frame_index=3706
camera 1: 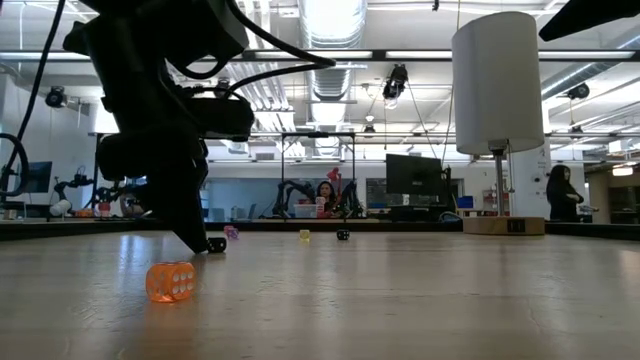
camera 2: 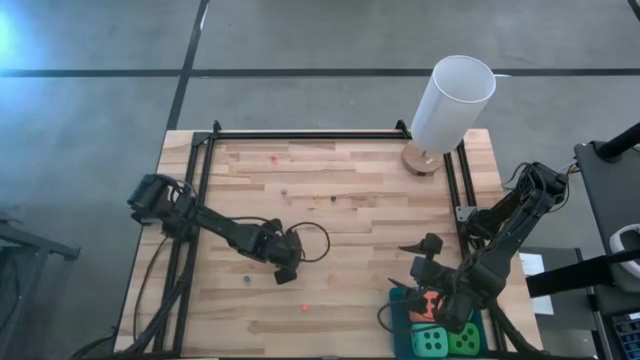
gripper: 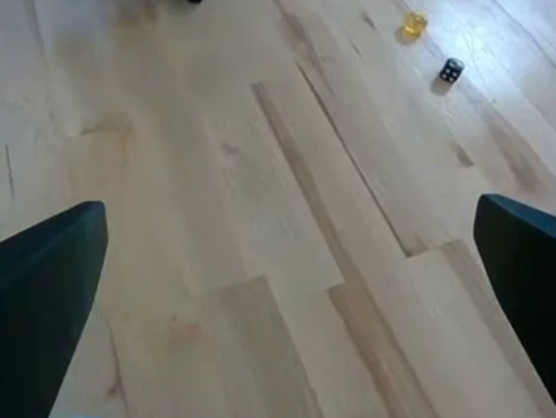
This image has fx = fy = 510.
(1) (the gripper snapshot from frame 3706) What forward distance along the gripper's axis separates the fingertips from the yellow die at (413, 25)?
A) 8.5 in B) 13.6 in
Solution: B
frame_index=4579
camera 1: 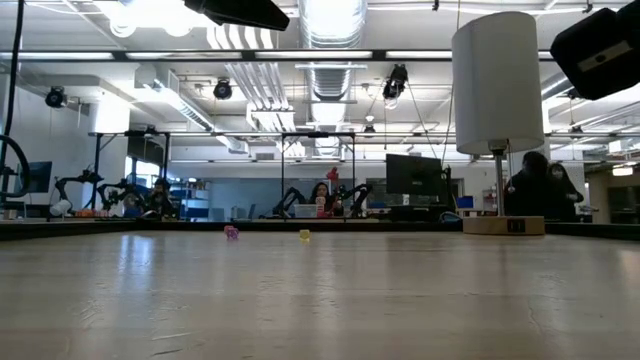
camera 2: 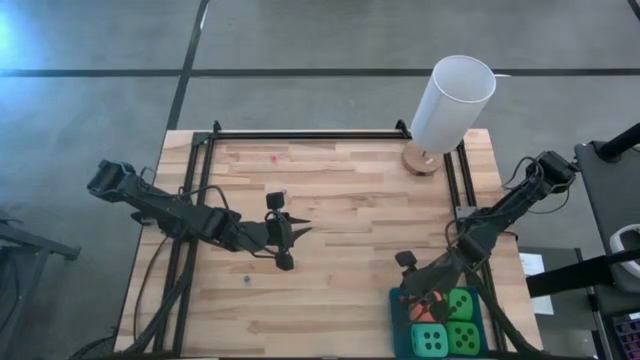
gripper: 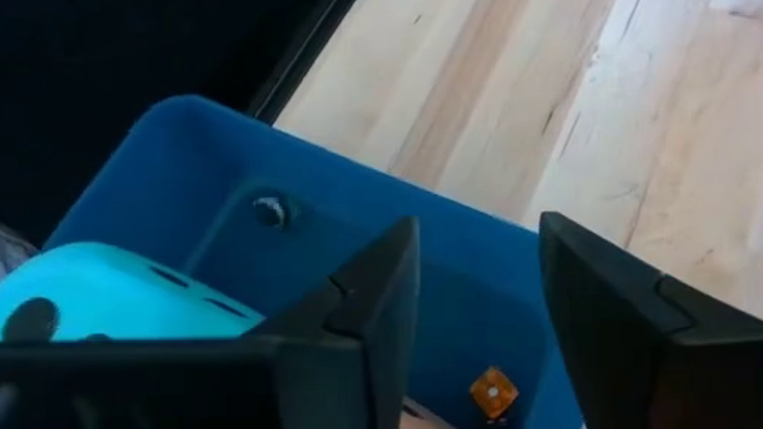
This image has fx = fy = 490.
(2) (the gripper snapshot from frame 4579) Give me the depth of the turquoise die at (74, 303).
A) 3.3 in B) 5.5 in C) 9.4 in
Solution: B
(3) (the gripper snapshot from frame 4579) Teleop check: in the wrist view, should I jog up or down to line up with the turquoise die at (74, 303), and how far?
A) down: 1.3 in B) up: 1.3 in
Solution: A
